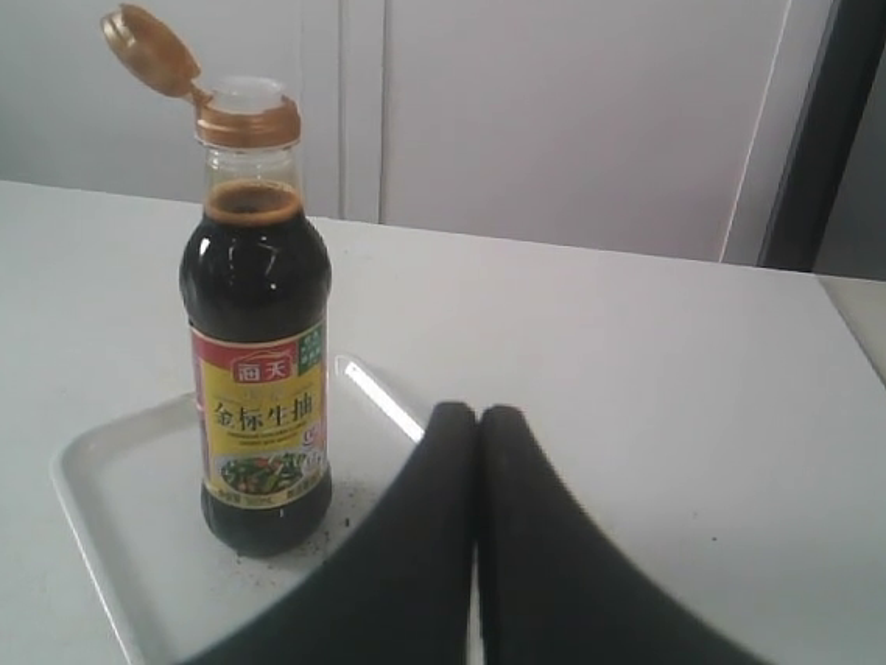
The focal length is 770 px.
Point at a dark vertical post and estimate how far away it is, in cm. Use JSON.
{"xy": [840, 91], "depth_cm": 94.5}
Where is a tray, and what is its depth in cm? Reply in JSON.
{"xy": [122, 541], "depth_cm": 40.4}
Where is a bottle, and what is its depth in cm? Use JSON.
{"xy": [259, 383], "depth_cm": 34.8}
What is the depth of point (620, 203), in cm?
110.0
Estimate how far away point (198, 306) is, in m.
0.33
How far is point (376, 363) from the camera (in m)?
0.56
